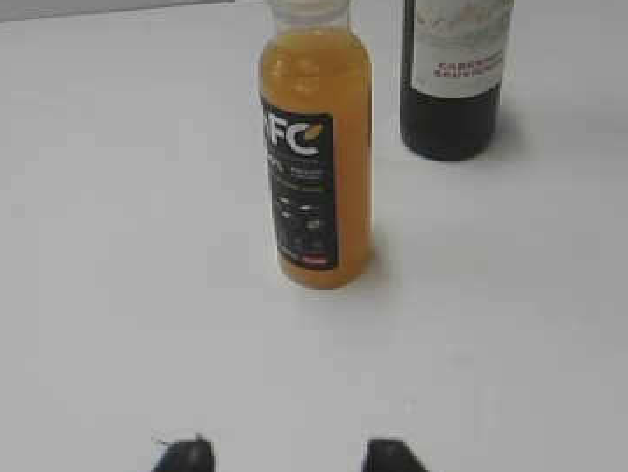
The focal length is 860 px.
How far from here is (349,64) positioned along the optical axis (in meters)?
0.385

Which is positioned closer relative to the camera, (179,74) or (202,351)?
(202,351)

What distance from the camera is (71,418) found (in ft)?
1.367

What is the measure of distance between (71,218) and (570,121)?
33.0cm

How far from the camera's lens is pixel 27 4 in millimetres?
694

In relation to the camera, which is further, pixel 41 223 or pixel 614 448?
pixel 41 223

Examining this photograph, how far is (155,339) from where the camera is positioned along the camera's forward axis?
0.453 metres

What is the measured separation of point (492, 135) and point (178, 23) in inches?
10.84

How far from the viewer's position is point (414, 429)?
0.409 meters

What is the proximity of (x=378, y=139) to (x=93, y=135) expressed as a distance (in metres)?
0.193

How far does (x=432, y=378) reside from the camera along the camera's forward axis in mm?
432

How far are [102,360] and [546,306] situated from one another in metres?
0.237

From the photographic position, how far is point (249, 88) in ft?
2.040

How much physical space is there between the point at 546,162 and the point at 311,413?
24.0cm

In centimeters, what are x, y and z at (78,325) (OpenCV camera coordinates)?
(-12.8, 4.9, 46.0)

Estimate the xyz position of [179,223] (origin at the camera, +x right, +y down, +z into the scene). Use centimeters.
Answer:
(-8.1, -0.7, 51.9)

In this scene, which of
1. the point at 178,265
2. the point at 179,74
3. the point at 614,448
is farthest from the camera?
the point at 179,74

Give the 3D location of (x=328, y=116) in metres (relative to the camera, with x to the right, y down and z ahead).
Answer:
(0.007, -0.054, 0.391)

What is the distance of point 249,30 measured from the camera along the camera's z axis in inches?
26.77

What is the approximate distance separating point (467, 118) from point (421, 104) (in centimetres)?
2.9

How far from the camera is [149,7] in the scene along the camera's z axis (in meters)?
0.709

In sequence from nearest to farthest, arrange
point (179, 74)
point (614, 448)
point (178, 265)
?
point (614, 448), point (178, 265), point (179, 74)

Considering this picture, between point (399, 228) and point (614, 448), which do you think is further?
point (399, 228)
